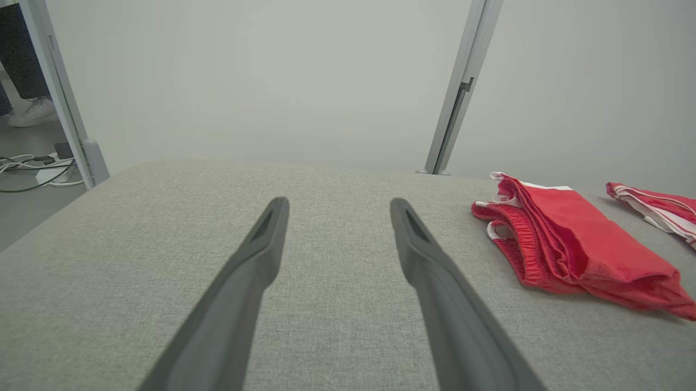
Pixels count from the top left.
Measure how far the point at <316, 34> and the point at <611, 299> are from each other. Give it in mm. around 659 mm
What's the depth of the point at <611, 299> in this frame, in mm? around 240 mm
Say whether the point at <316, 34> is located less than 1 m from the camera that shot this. yes
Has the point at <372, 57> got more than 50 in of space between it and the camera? no
